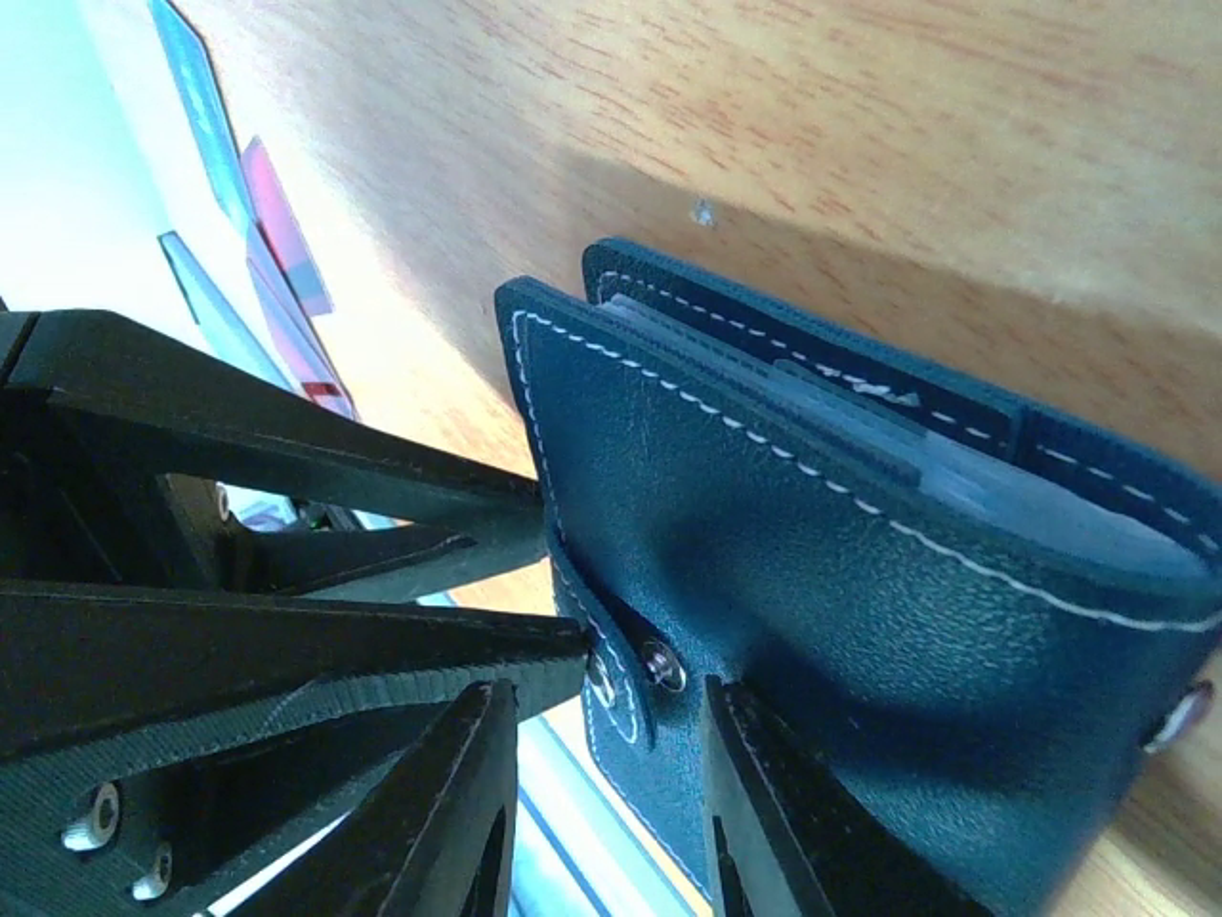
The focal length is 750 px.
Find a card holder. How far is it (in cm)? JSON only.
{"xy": [982, 677], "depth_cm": 5.8}
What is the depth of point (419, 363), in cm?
18.6
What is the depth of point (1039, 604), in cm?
5.2
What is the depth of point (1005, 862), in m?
0.068
